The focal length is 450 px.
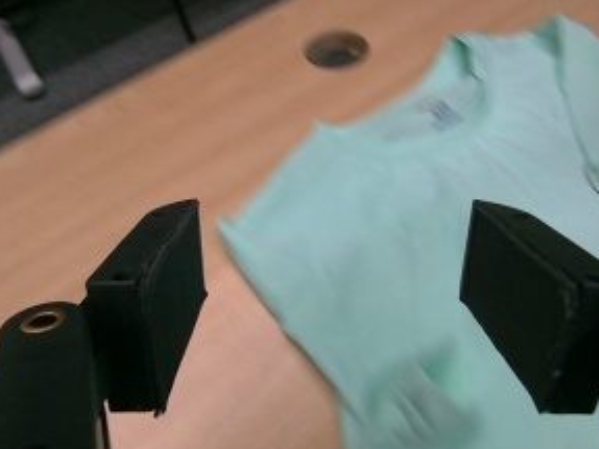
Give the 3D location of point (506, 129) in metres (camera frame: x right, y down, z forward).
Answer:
(0.132, -0.060, 0.288)

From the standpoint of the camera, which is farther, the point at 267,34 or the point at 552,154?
the point at 267,34

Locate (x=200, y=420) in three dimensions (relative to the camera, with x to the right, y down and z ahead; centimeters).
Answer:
(-4.5, 9.1, 20.6)

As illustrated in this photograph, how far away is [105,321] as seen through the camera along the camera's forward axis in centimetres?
7.0

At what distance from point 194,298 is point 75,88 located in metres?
1.618

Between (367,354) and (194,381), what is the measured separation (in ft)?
0.276

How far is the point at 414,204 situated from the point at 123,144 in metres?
0.202

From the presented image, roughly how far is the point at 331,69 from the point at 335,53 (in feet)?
0.064

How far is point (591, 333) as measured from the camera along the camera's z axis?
0.233 feet

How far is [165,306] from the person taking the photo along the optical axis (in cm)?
7.7

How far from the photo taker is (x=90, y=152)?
31.4 cm

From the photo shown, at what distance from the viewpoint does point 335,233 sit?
0.256 meters

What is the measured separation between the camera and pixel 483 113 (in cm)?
29.8

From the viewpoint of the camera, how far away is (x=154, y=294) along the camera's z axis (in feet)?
0.239

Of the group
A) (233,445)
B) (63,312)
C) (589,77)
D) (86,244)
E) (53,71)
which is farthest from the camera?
(53,71)

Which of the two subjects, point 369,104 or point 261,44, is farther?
point 261,44

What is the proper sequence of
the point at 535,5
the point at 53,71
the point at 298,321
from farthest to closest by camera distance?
the point at 53,71
the point at 535,5
the point at 298,321

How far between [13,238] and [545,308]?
298mm

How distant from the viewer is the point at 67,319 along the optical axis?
0.069m

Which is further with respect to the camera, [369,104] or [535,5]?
[535,5]

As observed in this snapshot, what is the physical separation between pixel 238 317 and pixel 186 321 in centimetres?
14.9

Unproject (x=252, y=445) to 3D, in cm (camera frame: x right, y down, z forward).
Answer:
(-2.1, 9.8, 19.8)

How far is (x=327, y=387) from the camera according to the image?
209 millimetres
